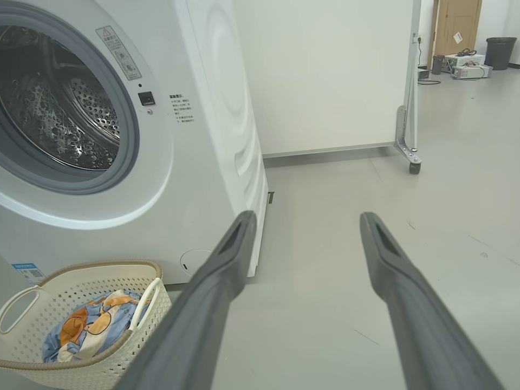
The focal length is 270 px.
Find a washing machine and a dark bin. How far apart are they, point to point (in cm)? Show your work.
Washing machine: at (140, 112), depth ≈ 40.7 cm
Dark bin: at (499, 52), depth ≈ 216.8 cm
Gap in the image plane ≈ 219.7 cm
Depth gap = 216.8 - 40.7 = 176.1 cm
Distance = √(gap in the image plane² + depth gap²) = √(219.7² + 176.1²) = 281.6 cm
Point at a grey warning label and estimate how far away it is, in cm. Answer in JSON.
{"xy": [106, 33], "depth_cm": 35.0}
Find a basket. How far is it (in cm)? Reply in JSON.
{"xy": [12, 345], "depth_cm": 41.2}
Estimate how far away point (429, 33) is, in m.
2.328
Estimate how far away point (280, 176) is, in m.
1.022
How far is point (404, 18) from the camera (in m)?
0.813
